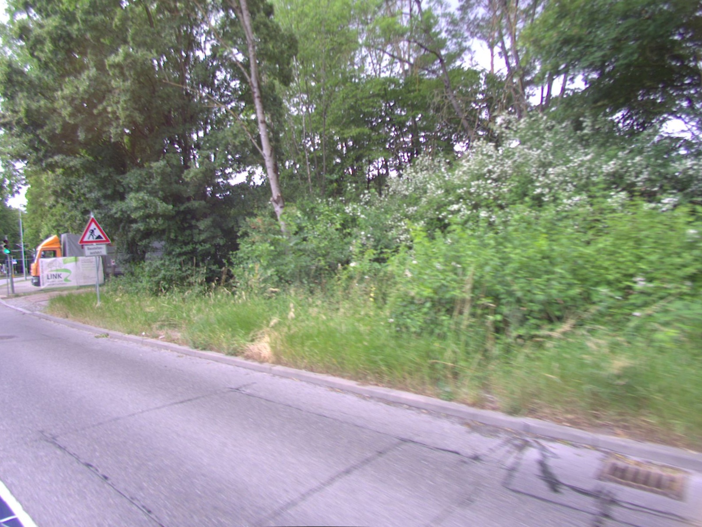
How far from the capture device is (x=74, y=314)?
38.8 ft

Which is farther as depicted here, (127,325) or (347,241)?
(347,241)

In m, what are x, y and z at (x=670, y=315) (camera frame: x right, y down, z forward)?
(2.70, 0.43, 3.93)

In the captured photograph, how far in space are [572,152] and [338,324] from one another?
23.7 ft

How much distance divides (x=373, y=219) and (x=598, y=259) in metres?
6.68

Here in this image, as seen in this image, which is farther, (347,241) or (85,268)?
(85,268)

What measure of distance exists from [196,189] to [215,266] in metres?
2.55

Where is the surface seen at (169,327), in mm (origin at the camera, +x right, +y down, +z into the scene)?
(-4275, 1460, 9981)

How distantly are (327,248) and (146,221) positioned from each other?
5.41 meters

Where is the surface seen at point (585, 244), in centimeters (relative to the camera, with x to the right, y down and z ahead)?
(307, -24, 603)

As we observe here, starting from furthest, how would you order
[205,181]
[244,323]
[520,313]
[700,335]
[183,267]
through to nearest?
[183,267], [205,181], [244,323], [520,313], [700,335]

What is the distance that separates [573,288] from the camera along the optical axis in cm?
540

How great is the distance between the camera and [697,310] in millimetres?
3859

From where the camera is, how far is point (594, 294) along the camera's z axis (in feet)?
17.2

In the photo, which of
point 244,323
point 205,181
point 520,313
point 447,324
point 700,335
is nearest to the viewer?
point 700,335

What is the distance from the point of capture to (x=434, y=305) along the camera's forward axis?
5820 millimetres

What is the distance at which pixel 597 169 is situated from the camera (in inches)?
392

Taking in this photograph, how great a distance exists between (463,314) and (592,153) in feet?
17.5

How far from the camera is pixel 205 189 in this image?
1300 centimetres

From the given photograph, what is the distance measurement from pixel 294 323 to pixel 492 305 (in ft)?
11.6

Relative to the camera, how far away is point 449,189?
1298 cm

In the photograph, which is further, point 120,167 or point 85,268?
point 85,268

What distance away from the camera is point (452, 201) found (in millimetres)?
11146
